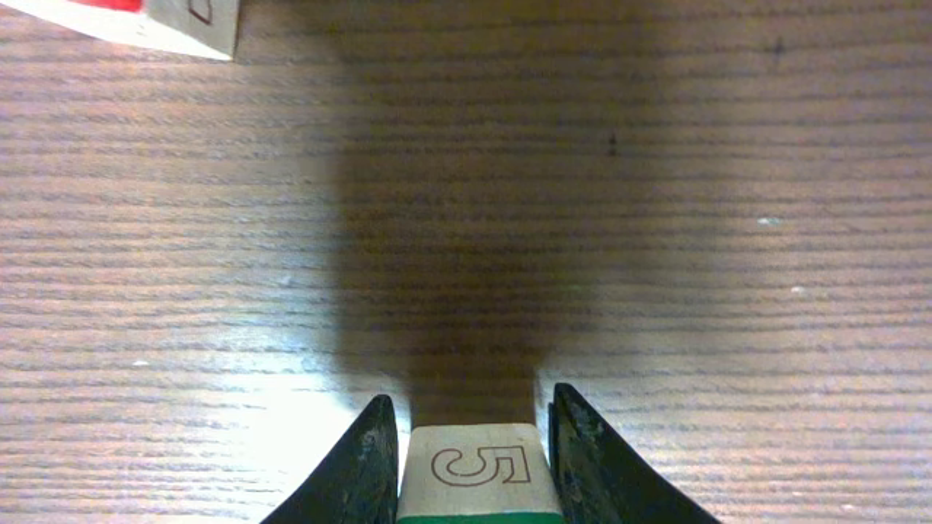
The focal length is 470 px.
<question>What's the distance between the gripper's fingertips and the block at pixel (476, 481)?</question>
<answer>1.5cm, roughly.</answer>
